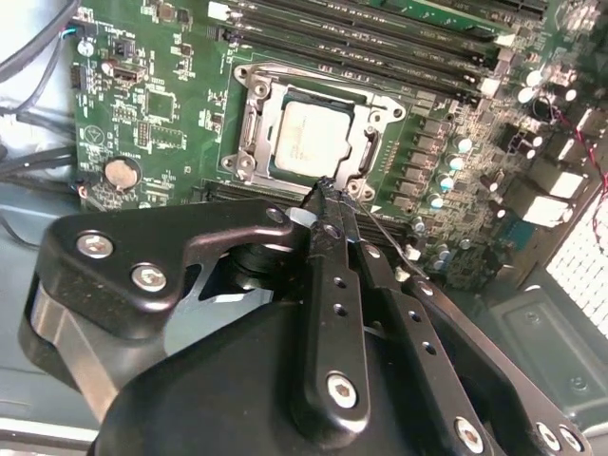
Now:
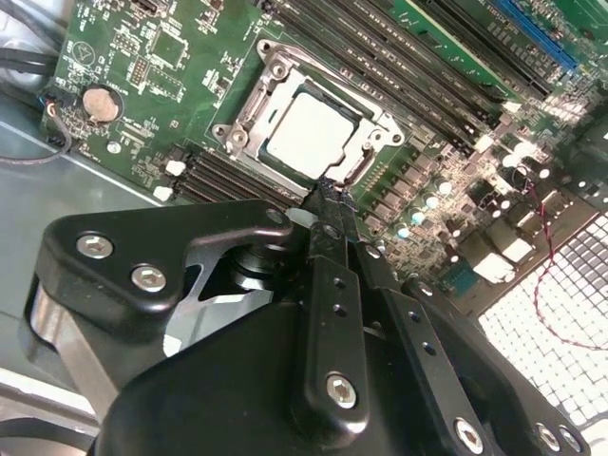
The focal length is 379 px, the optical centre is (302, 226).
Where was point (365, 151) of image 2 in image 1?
[369, 136]
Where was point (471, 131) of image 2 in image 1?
[472, 80]
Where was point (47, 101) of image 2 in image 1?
[77, 186]
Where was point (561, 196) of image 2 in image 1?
[601, 111]
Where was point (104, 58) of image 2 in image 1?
[112, 133]
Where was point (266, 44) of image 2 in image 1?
[242, 69]
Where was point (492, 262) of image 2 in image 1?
[542, 206]
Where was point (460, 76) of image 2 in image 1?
[440, 29]
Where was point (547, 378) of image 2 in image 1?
out of view
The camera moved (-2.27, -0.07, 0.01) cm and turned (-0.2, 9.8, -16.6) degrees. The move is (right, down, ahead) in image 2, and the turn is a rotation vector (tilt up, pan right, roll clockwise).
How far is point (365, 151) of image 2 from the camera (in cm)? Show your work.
Match in image 1: (369, 136)
Lens distortion: small
Corrected for the turn = (369, 136) rotated by (0.2, -9.8, 16.6) degrees = (327, 150)
Parallax in x = 327 - 365 = -38 px
Pixels from centre = 327 - 302 = 25 px
Depth = (focal length × move right - pixels from centre × move ahead) / parallax = (379 × (-2.27) - 25 × 0.01) / (-38) = (-860.33 - 0.25) / (-38) = -860.58 / (-38) = 22.6 cm
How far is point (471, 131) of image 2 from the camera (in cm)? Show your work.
Match in image 1: (472, 80)
Lens distortion: small
Corrected for the turn = (472, 80) rotated by (0.2, -9.8, 16.6) degrees = (432, 130)
Parallax in x = 432 - 471 = -39 px
Pixels from centre = 432 - 302 = 130 px
Depth = (focal length × move right - pixels from centre × move ahead) / parallax = (379 × (-2.27) - 130 × 0.01) / (-39) = (-860.33 - 1.3) / (-39) = -861.63 / (-39) = 22.1 cm
